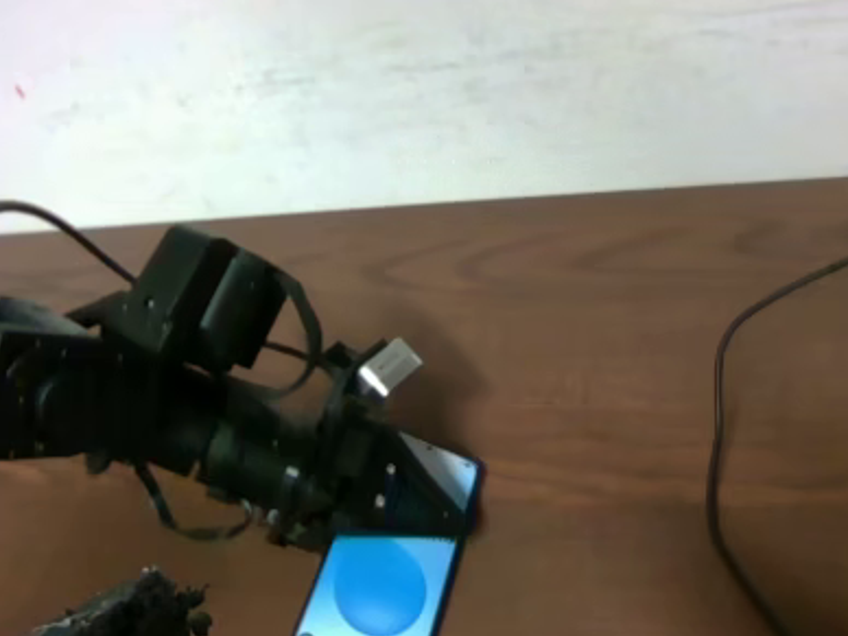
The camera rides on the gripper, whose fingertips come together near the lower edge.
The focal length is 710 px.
Straight-line range from the fingertips to the phone: 34.6 cm.
